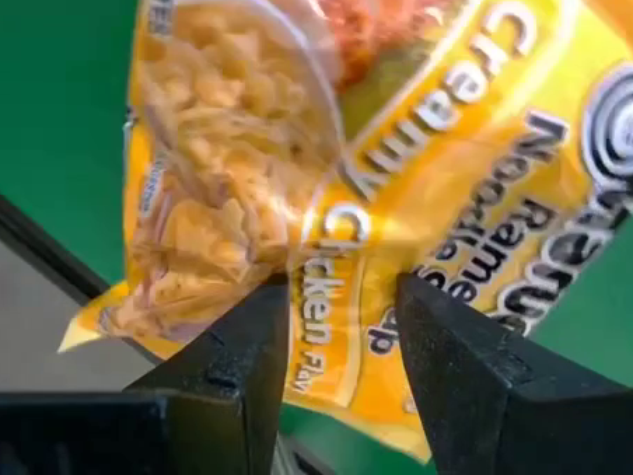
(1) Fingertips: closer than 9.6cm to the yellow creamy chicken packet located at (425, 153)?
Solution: yes
